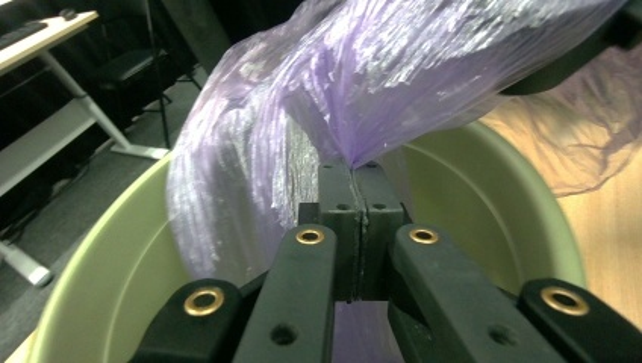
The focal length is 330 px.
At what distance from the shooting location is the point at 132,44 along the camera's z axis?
2.079m

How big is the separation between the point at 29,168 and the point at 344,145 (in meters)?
2.026

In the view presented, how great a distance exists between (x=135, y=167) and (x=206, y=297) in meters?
2.046

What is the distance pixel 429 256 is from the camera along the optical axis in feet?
0.229

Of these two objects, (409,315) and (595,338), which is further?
(409,315)

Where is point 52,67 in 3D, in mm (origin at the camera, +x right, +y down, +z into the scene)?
(-1287, -548, 1559)

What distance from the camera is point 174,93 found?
2304 millimetres

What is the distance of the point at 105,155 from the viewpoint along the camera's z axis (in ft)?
6.592

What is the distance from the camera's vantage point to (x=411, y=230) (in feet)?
0.264

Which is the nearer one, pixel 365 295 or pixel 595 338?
pixel 595 338

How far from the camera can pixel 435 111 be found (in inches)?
4.44

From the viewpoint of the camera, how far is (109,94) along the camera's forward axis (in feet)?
6.209

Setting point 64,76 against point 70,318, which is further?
point 64,76

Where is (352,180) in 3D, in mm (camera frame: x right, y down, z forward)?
(10, 0, 102)

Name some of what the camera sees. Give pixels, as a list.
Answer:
- bag [392, 68]

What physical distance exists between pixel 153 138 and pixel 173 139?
163 millimetres

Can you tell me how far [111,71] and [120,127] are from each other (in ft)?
1.401

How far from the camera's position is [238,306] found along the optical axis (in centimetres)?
6.0
